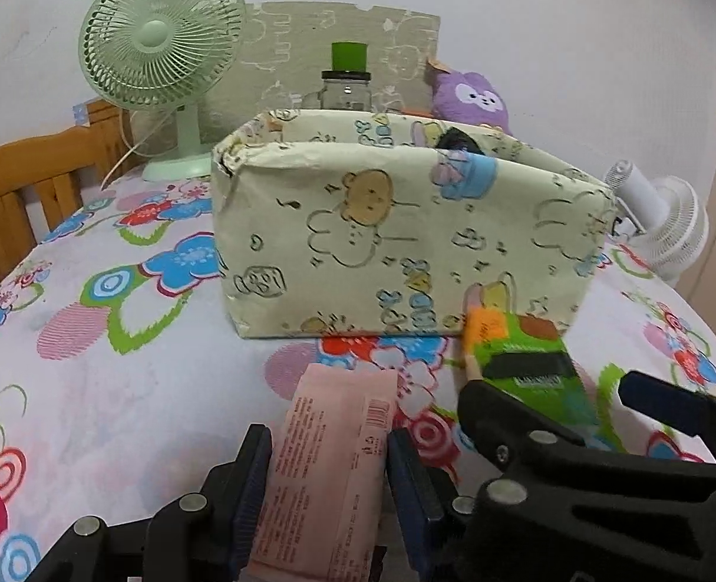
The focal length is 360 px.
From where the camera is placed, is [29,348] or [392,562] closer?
[392,562]

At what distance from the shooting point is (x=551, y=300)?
18.0 cm

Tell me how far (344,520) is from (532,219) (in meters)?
0.14

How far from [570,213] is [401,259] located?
87mm

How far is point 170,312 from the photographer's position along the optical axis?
7.69 inches

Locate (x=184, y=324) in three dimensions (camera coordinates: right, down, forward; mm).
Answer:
(-97, 17, 186)

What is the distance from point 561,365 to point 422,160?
0.354 feet

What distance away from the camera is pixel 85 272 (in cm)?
23.0

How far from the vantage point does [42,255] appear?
10.21 inches

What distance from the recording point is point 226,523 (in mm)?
62

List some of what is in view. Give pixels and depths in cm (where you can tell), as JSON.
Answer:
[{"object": "fabric bin", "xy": [398, 241], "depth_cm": 15.2}, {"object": "green lid", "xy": [349, 57], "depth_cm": 44.1}, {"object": "green fan", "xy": [162, 40]}, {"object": "pink packet", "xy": [330, 482], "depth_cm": 10.0}, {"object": "floral cloth", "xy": [74, 401], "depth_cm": 13.1}]

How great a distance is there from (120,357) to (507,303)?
0.677ft

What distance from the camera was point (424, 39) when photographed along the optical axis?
54.2 centimetres

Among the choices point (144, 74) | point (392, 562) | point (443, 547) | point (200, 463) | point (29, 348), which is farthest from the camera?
point (144, 74)

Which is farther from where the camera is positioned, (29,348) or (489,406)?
(29,348)

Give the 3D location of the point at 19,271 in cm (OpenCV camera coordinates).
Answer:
(-32.1, -3.4, 23.4)

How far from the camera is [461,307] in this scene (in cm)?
17.7

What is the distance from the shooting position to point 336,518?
91mm
